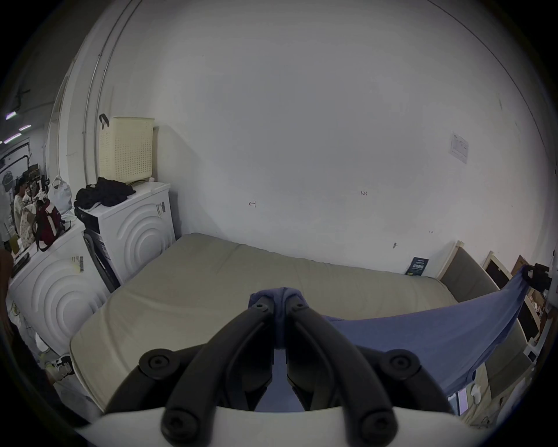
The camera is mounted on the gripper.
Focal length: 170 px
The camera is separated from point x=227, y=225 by 113.0 cm.
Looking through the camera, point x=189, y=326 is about 49.2 cm away.
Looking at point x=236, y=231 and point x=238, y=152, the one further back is point x=236, y=231.
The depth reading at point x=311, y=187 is 91.8 cm.
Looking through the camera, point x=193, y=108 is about 84.4 cm away.
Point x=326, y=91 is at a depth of 68.8 cm.
